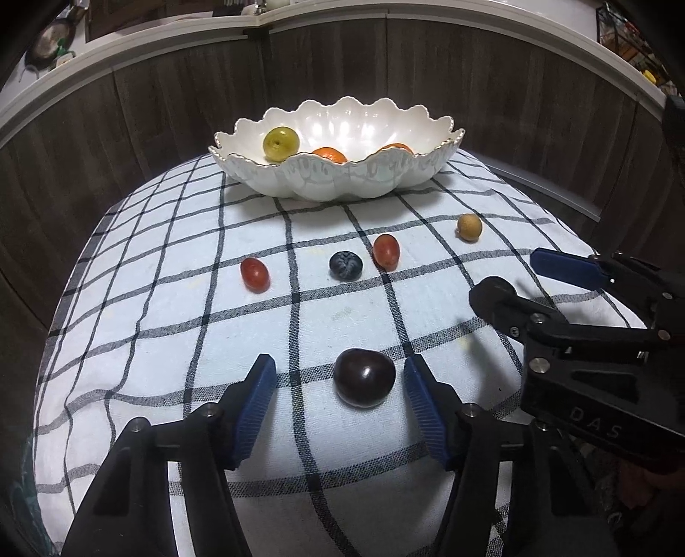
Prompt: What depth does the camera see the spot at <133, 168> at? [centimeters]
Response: 39.4 cm

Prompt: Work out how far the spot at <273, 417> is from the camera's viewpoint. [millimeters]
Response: 115 mm

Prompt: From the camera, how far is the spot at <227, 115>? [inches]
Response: 21.6 in

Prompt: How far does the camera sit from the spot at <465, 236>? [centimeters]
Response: 19.2 cm

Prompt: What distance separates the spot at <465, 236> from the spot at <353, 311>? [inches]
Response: 4.5 in

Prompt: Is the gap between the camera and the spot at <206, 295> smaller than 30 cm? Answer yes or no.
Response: yes

